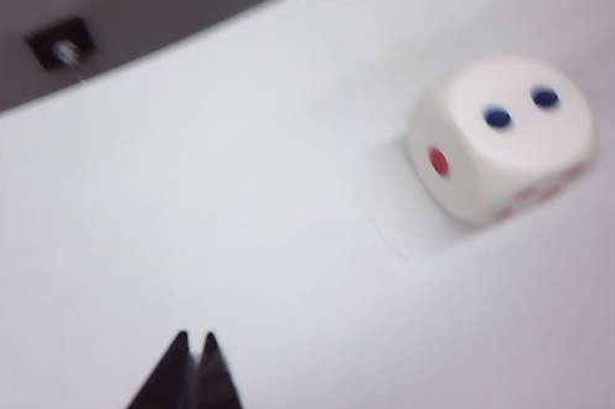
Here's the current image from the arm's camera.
from the fingertips, is the dice under 10 centimetres away
A. No B. Yes
A. No

